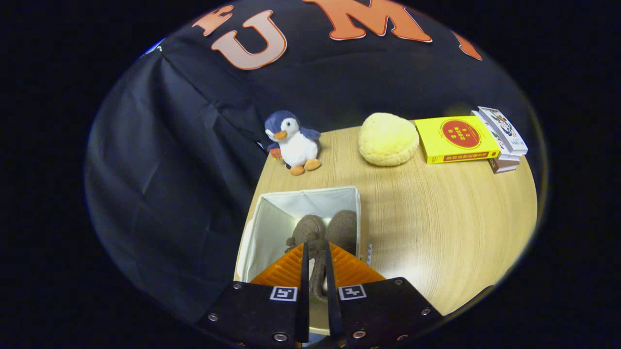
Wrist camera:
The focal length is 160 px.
The plush penguin near column 294, row 141 or the wooden table near column 436, row 217: which one is nearer the camera?
the wooden table

Where along the depth axis is the white fabric storage box near column 271, row 209, counting from the camera?
33.7cm

The spot at pixel column 265, row 197 — depth?
31.3cm

